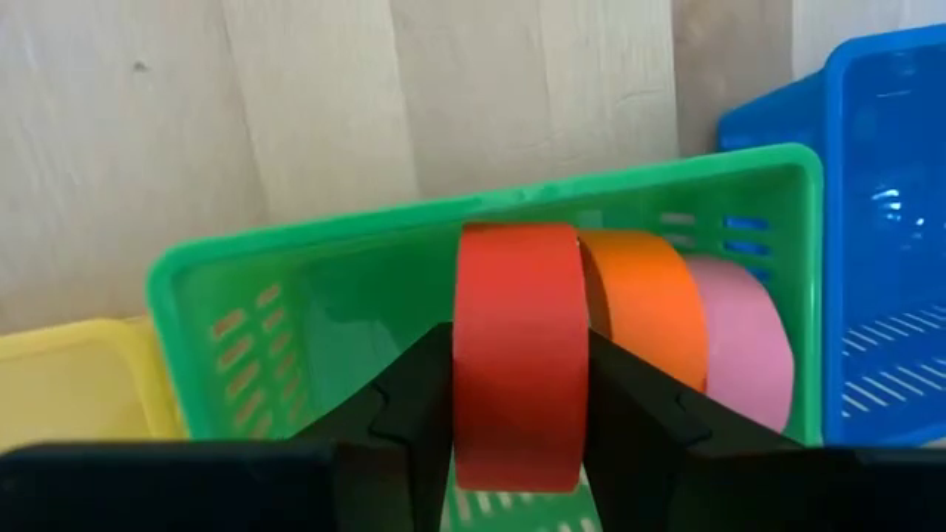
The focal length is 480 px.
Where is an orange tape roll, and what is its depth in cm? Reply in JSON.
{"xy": [645, 309], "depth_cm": 11.4}
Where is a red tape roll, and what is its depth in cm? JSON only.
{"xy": [521, 315], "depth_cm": 8.8}
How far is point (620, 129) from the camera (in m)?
0.176
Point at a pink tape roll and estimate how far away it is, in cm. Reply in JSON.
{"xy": [750, 364], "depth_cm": 12.9}
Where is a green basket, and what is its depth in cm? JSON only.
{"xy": [293, 305], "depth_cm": 15.3}
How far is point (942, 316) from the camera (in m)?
0.201
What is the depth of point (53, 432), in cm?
15.1
